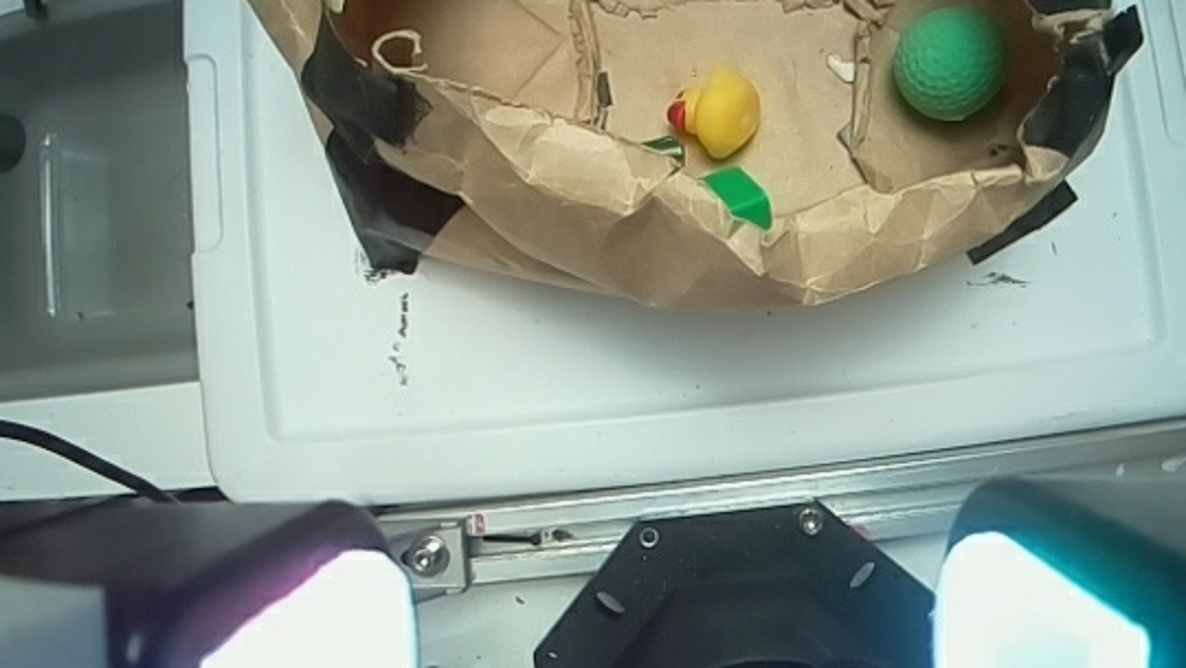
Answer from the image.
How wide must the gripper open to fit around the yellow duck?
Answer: 1 inch
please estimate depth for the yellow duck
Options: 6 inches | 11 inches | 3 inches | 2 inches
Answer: 11 inches
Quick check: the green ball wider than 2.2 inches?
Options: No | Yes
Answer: No
